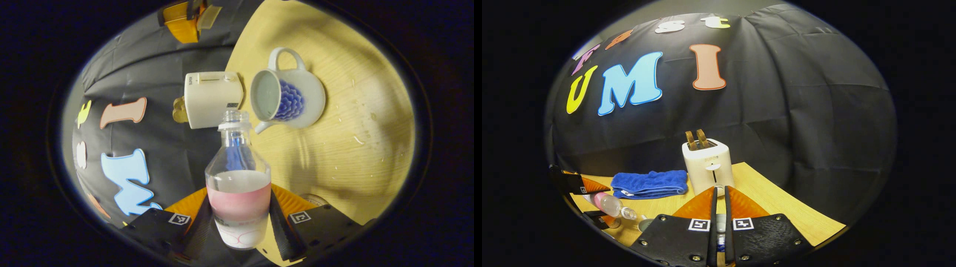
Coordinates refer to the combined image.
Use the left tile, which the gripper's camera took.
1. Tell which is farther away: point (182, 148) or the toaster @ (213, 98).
I'd go with point (182, 148).
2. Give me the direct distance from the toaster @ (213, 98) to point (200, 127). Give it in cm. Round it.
I get 16 centimeters.
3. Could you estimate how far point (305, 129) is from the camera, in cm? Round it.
Depth: 16 centimeters.
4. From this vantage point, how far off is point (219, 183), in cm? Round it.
Somewhere near 9 centimeters.
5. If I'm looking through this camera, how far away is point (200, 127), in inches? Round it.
About 16 inches.
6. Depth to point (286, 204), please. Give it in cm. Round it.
Depth: 8 centimeters.
